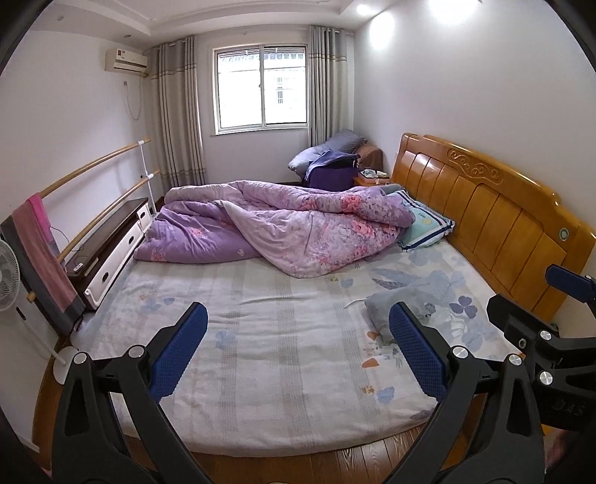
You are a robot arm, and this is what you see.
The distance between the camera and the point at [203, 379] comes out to 0.63 metres.
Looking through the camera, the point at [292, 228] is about 1.21 metres away.
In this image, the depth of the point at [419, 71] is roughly 1.39 metres.
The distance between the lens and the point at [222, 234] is 1.26 metres.
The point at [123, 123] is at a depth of 2.06 metres.
